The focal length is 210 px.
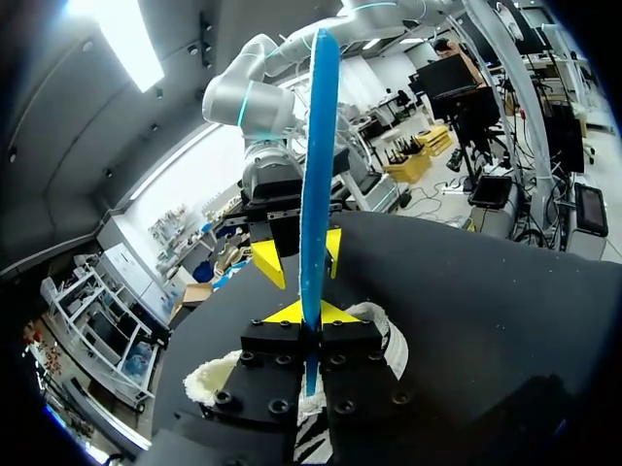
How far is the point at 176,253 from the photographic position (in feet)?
12.140

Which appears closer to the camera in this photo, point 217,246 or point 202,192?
point 217,246

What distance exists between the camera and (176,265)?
3684mm

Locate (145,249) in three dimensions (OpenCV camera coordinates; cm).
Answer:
(-383.2, 49.1, 352.7)

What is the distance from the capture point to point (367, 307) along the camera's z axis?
0.165 m

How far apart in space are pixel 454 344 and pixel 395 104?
21.588 ft

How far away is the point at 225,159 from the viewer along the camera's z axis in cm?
418.2

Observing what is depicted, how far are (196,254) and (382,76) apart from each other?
701.0cm

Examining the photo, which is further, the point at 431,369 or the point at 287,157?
the point at 287,157

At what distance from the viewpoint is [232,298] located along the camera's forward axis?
461 mm

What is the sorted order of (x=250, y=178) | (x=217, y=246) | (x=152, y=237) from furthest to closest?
(x=152, y=237) > (x=217, y=246) > (x=250, y=178)

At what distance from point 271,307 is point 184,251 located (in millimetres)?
4305

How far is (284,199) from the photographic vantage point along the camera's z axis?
0.216 meters

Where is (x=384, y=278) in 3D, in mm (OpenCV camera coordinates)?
(89, 63, 241)

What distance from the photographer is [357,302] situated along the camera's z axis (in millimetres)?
235

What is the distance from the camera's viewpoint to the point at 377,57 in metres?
4.473

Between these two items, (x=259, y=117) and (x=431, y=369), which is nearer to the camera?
(x=431, y=369)

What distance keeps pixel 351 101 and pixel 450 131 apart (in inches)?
128.08

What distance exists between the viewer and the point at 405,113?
5075 millimetres

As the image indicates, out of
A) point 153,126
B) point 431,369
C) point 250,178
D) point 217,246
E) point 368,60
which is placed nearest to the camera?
point 431,369

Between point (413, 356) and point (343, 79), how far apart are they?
6199 millimetres

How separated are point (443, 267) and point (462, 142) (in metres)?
1.489

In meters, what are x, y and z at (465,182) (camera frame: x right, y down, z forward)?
(1.280, -0.385, 1.355)
